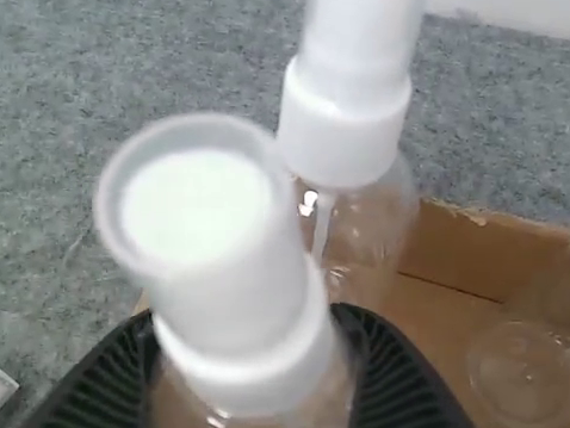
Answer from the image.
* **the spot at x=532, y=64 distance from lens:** 32.7 centimetres
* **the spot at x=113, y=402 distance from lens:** 9.3 centimetres
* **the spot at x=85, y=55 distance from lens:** 31.8 centimetres
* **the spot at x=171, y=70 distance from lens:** 31.6 centimetres
